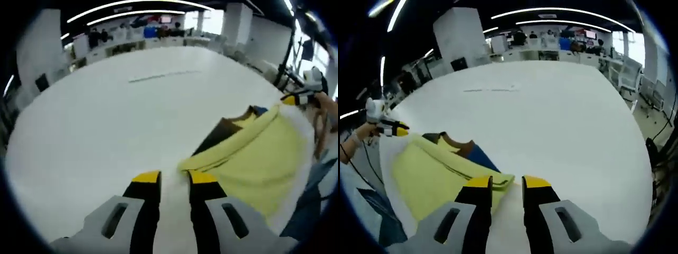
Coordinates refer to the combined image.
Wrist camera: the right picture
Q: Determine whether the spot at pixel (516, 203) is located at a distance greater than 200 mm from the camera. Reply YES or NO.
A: NO
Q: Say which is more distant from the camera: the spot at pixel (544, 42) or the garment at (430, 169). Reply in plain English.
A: The spot at pixel (544, 42), by depth.
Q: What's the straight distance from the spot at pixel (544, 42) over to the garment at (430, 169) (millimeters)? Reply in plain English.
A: Roughly 2458 mm in a straight line.
